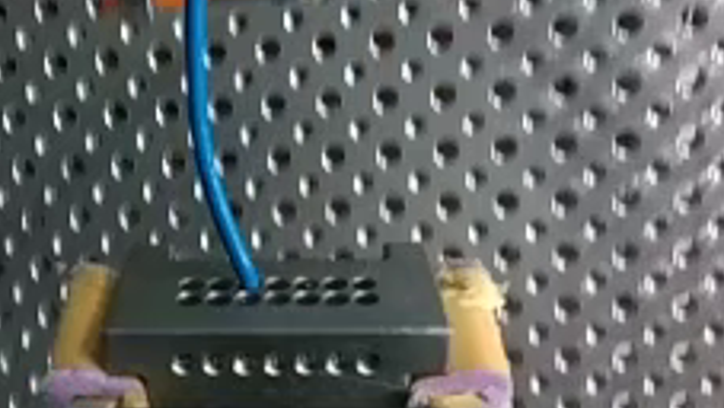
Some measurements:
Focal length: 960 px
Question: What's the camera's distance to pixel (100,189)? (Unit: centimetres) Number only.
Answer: 34.4

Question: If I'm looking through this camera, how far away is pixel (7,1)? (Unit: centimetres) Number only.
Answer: 32.2

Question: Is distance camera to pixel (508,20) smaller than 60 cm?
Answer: Yep

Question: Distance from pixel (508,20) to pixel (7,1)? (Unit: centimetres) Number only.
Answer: 17.0

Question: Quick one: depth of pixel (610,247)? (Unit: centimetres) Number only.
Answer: 33.3

